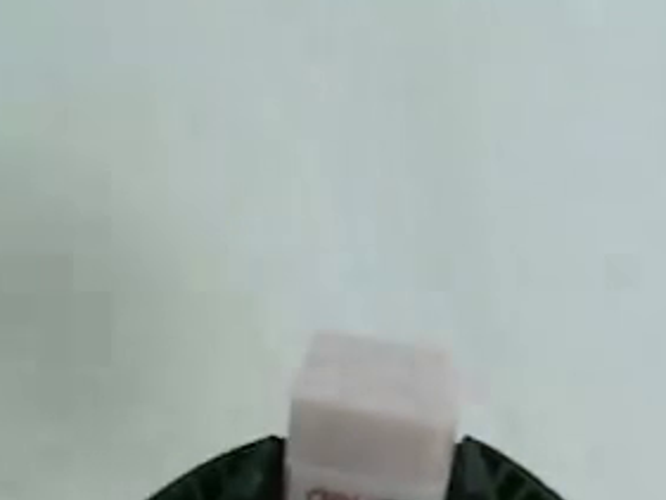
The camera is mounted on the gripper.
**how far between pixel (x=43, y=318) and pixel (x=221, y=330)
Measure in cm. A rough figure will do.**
4 cm

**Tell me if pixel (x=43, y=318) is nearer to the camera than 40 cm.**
yes

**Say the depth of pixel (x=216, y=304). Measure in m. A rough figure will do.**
0.22 m

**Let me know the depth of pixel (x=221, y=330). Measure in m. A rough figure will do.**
0.22 m

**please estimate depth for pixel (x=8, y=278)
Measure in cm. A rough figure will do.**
22 cm

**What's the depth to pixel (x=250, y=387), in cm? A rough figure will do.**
22 cm

